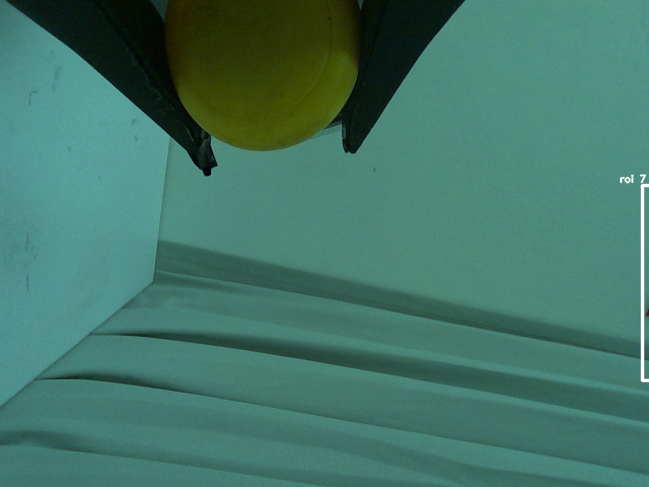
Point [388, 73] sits 0.071 m from the camera.
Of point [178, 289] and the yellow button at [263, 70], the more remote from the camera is point [178, 289].
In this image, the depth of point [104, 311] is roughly 0.664 m.
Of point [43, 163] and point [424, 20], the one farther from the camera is point [43, 163].
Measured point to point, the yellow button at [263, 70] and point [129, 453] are 0.444 m apart.
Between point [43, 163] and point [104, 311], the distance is 0.300 m.
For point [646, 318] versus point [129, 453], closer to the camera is point [129, 453].
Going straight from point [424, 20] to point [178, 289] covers 0.813 m.
